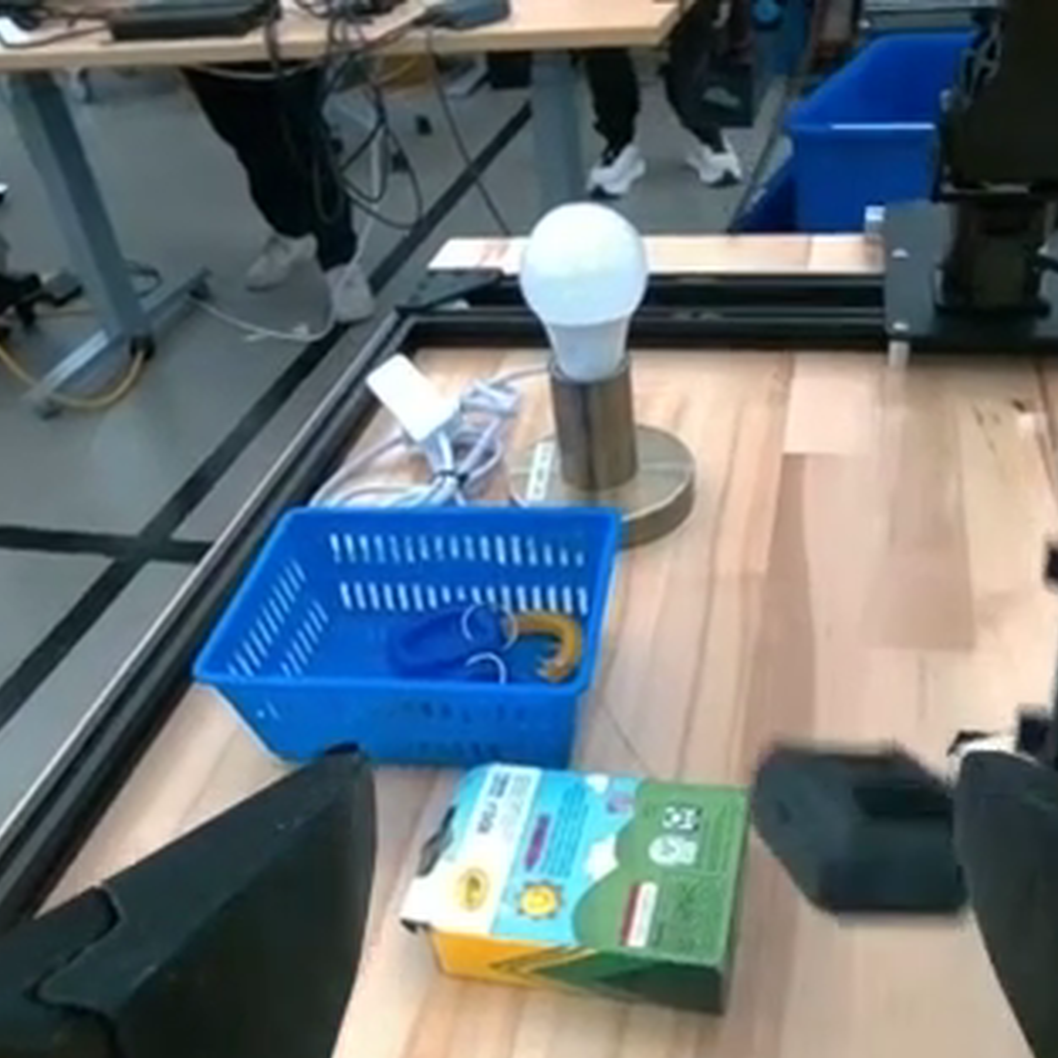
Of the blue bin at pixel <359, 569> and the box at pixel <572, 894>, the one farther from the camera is the blue bin.
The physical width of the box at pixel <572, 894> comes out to 7.4 centimeters.
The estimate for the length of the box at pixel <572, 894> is 10.6 centimeters.
